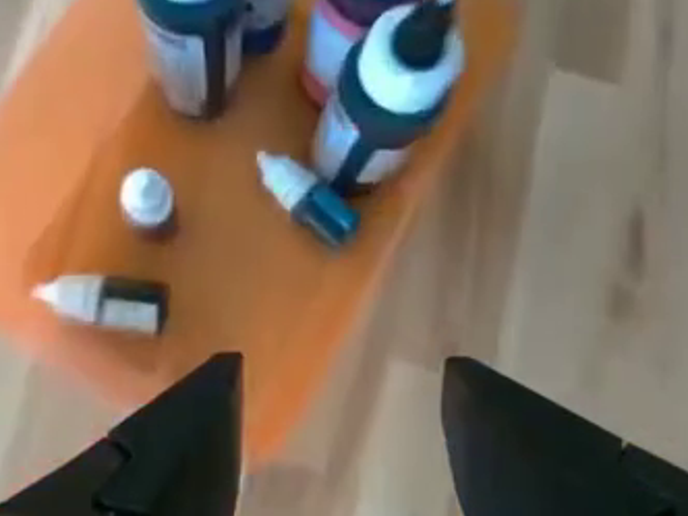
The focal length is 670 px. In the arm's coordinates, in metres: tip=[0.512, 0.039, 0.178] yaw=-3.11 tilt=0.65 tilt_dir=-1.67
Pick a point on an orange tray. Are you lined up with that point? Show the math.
Orange tray: pixel (1, 224)
Spot straight below the gripper: (281, 441)
Gap right in the picture ~ -0.115 m
Gap up in the picture ~ 0.086 m
Picture right, in the arm's axes = (cos(yaw), sin(yaw)) = (cos(-3.11), sin(-3.11)) = (-1.000, -0.032)
Picture up, in the arm's axes = (-sin(yaw), cos(yaw)) = (0.032, -1.000)
Move = gap right * picture right + gap up * picture up = -0.115 * (-1.000, -0.032) + 0.086 * (0.032, -1.000) = (0.118, -0.082) m
Target = tip + move = (0.512, 0.039) + (0.118, -0.082) = (0.630, -0.043) m
Length of the move = sqrt(0.118**2 + (-0.082)**2) = 0.144 m
Lined up (within 0.02 m)? 0.144 >= 0.02, so no
